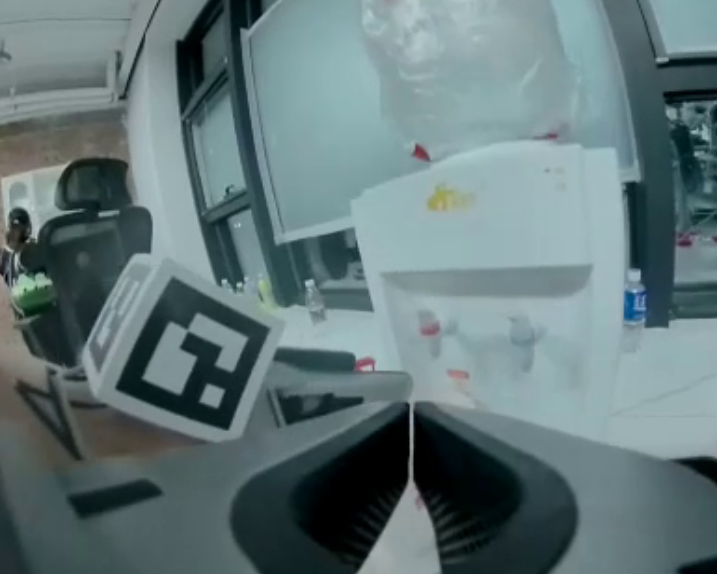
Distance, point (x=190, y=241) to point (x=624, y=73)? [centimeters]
approx. 251.6 cm

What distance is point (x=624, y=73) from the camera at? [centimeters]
approx. 37.5 cm

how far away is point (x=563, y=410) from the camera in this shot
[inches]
approx. 10.8 in

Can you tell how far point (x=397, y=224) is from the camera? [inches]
approx. 11.9 in

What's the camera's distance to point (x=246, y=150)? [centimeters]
approx. 136.6 cm

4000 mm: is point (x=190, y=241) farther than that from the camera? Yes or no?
no

